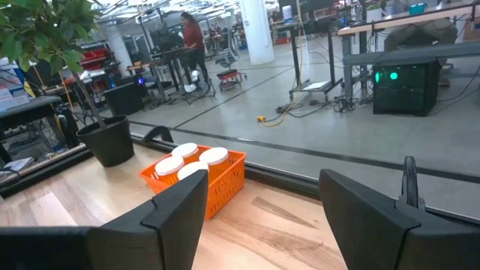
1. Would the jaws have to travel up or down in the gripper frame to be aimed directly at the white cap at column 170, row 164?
down
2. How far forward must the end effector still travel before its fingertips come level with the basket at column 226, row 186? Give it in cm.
21.1 centimeters
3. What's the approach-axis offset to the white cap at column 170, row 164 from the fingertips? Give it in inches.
9.7 inches
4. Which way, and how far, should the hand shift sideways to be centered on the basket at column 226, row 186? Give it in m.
left 0.032 meters
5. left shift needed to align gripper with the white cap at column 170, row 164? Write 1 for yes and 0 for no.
1
